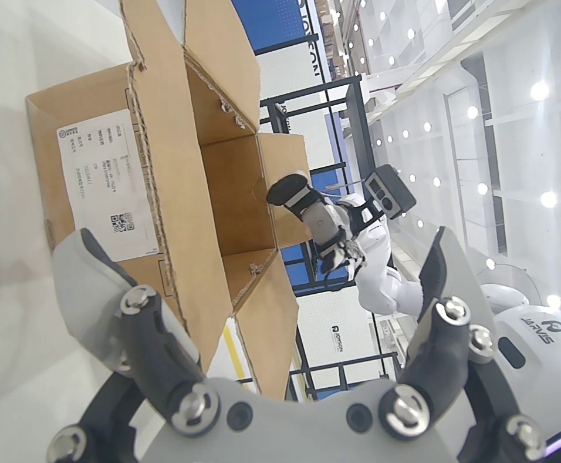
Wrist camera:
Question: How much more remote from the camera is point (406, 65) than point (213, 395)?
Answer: 514 centimeters behind.

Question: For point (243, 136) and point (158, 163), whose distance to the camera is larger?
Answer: Point (243, 136) is more distant.

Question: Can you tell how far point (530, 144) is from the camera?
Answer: Somewhere near 379 centimeters.

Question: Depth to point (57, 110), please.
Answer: Around 25 centimeters.

